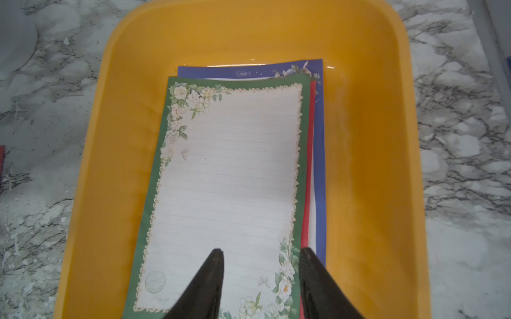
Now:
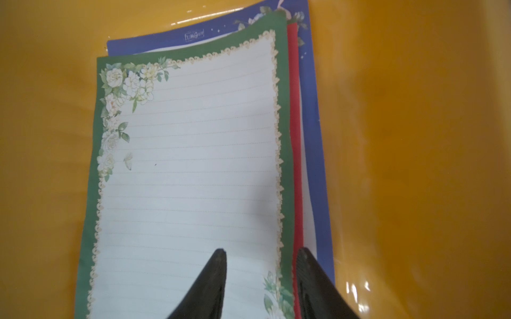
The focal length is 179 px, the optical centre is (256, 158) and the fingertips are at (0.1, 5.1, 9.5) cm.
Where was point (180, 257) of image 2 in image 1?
[217, 225]
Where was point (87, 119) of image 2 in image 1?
[156, 119]
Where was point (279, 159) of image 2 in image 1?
[297, 164]
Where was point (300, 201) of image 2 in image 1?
[308, 192]
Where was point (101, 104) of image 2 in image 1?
[168, 110]
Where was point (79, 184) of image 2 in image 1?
[145, 165]
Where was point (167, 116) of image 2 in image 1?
[218, 126]
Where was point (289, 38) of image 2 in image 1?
[311, 90]
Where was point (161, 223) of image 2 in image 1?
[206, 200]
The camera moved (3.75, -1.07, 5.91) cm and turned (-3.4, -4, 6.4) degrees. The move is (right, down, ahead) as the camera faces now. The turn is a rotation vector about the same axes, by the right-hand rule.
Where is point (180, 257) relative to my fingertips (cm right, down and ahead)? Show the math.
In image 1: (217, 225)
Lens distortion: small
With the camera's turn undone = (217, 225) rotated by (3.4, 4, -6.4) degrees = (237, 216)
Parallax in x = 237 - 180 = 57 px
Pixels from centre = 237 - 256 = -19 px
Depth = (focal length × move right - pixels from centre × move ahead) / parallax = (179 × 3.75 - (-19) × 5.91) / 57 = (671.25 - (-112.29)) / 57 = 783.54 / 57 = 13.7 cm
Right of the camera ≈ -5.9 cm
Down from the camera ≈ 7.1 cm
Offset = (right, down, depth) - fingertips = (-5.9, 7.1, 13.7) - (0.1, 5.1, 9.5) = (-6.0, 2.0, 4.2) cm
Between the fingers? no
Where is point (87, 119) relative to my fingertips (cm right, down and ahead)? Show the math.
In image 1: (156, 119)
Lens distortion: small
With the camera's turn undone = (156, 119) rotated by (3.4, 4, -6.4) degrees = (166, 120)
Parallax in x = 166 - 87 = 79 px
Pixels from centre = 166 - 256 = -90 px
Depth = (focal length × move right - pixels from centre × move ahead) / parallax = (179 × 3.75 - (-90) × 5.91) / 79 = (671.25 - (-531.9)) / 79 = 1203.15 / 79 = 15.2 cm
Right of the camera ≈ -14.4 cm
Down from the camera ≈ -3.1 cm
Offset = (right, down, depth) - fingertips = (-14.4, -3.1, 15.2) - (0.1, 5.1, 9.5) = (-14.5, -8.2, 5.7) cm
Between the fingers? no
